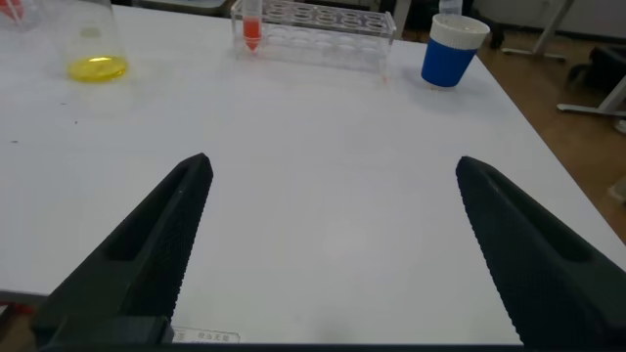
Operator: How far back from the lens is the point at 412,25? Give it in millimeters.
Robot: 2948 mm
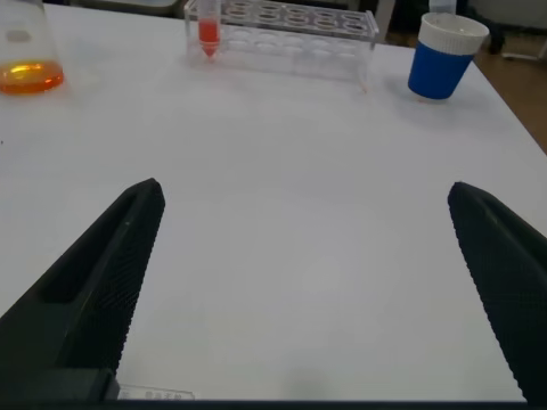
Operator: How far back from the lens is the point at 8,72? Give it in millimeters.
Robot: 397 mm
